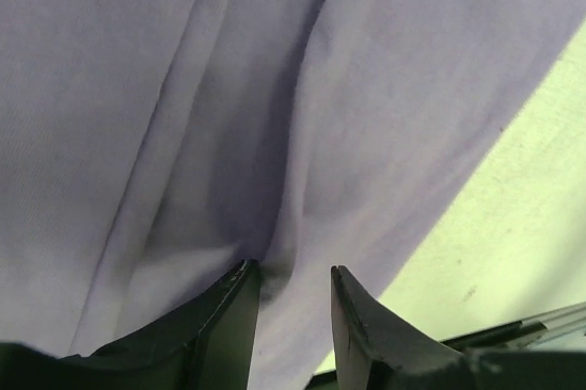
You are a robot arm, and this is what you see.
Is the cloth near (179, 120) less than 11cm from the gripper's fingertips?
yes
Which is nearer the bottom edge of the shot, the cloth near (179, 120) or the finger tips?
the finger tips
